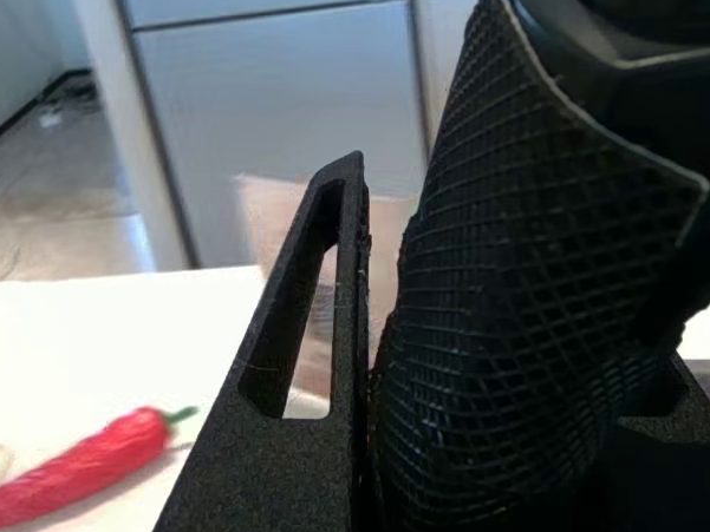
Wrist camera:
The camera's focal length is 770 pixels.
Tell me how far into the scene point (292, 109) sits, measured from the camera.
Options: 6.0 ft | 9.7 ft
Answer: 6.0 ft
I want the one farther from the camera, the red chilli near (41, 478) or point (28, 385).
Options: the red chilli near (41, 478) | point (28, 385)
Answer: point (28, 385)
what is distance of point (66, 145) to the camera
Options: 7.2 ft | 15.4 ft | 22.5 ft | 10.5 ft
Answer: 10.5 ft
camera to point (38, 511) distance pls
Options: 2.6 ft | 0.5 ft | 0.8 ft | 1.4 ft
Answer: 1.4 ft
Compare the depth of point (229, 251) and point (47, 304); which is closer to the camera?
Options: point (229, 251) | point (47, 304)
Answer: point (47, 304)
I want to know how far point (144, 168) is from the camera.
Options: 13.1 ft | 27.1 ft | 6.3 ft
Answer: 6.3 ft
